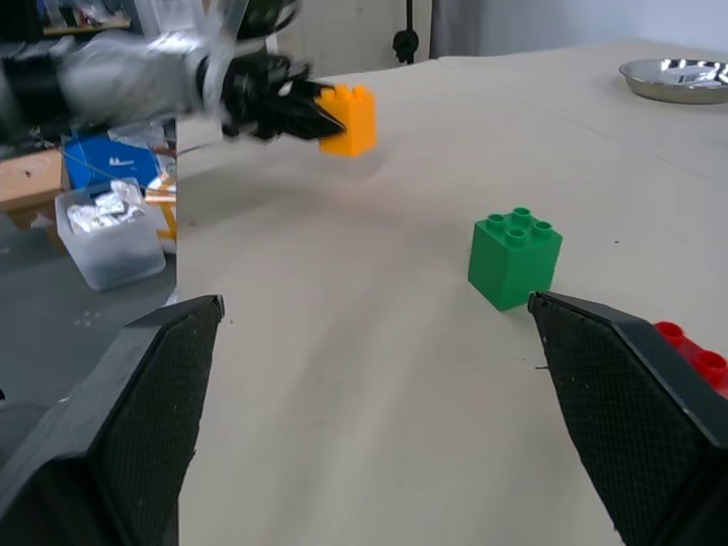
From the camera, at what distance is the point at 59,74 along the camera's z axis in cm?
32.8

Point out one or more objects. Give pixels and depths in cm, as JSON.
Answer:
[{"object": "green cube", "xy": [514, 258], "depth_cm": 21.6}]

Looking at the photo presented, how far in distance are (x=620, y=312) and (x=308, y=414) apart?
13.6 centimetres

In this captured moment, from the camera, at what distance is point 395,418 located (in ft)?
0.598

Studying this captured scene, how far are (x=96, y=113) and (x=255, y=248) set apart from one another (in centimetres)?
17.8

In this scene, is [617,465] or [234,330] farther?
[234,330]

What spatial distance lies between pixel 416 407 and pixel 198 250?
0.182 metres

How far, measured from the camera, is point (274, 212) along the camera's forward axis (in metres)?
0.329

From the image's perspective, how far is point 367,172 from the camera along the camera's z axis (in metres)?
0.377

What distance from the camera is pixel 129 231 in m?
1.301

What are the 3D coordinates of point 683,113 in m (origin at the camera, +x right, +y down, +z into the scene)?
(0.343, -0.164, 0.468)

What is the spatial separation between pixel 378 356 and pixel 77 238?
129.7cm

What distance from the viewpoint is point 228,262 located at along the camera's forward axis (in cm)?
28.2

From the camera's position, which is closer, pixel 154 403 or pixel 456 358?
pixel 154 403

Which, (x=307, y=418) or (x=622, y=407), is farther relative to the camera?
(x=307, y=418)

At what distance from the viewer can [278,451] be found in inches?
6.79

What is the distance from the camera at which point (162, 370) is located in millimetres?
72

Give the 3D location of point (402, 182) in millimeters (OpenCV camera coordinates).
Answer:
(36, -69, 358)
